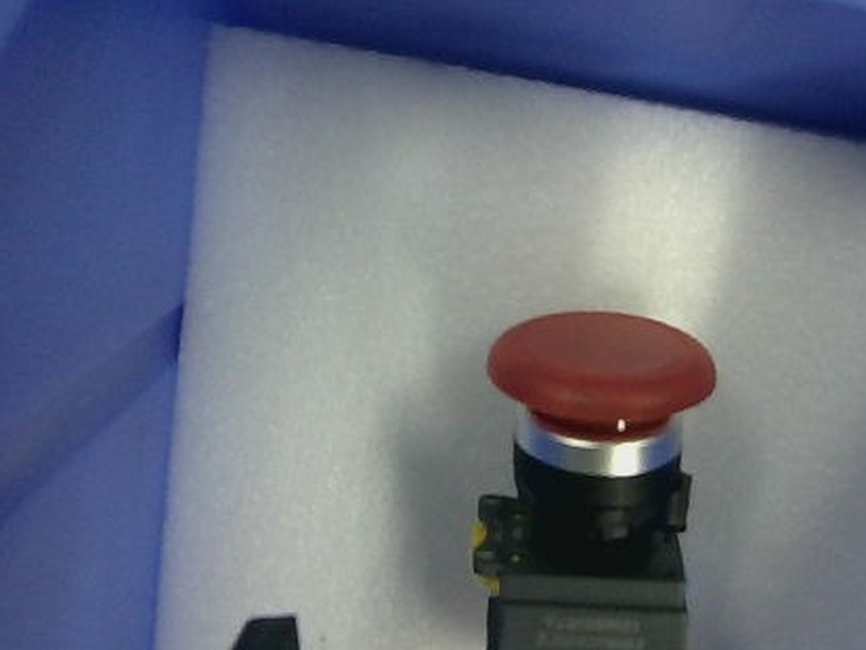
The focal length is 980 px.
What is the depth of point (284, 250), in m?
0.183
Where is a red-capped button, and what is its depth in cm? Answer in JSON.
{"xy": [592, 372], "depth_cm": 16.1}
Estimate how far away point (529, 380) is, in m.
0.162
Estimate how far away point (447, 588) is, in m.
0.201
